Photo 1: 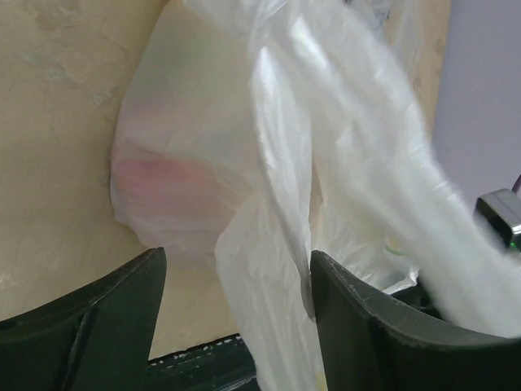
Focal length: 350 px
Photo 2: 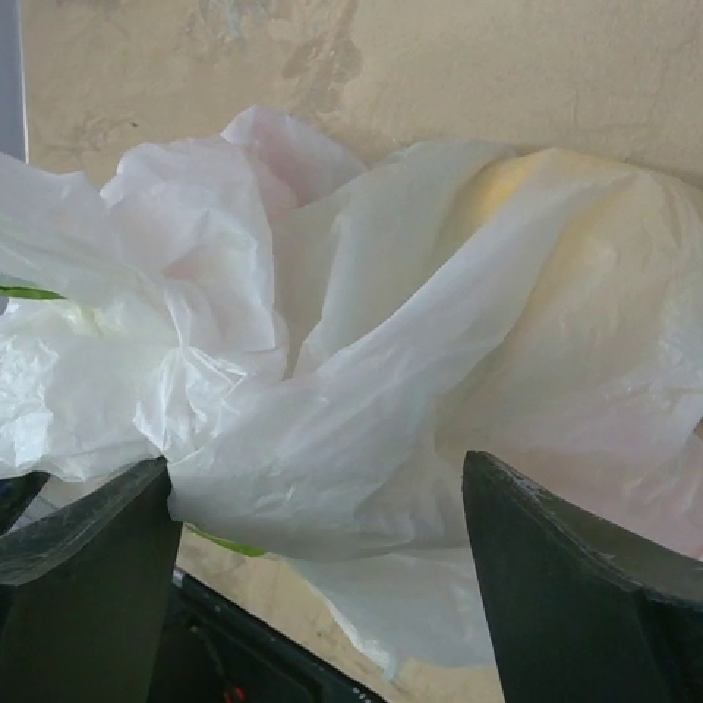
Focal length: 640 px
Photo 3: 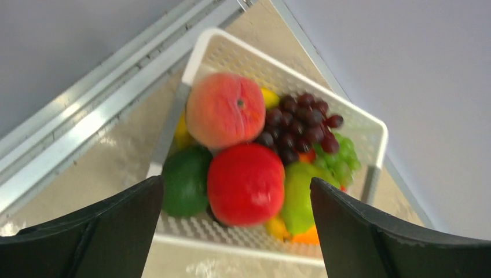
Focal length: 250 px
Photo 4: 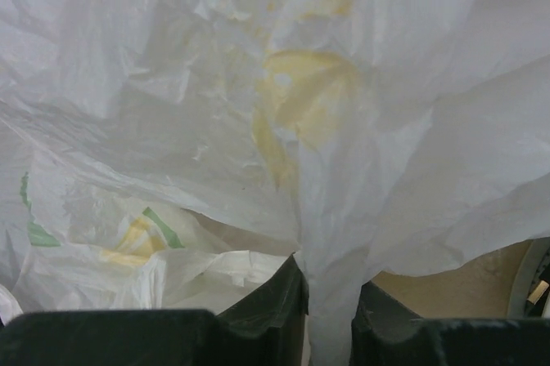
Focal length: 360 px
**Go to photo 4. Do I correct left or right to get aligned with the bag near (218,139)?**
left

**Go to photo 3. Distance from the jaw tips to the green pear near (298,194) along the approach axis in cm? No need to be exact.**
5

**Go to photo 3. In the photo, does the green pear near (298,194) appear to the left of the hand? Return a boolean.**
False

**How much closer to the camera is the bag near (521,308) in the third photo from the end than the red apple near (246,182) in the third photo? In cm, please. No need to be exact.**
5

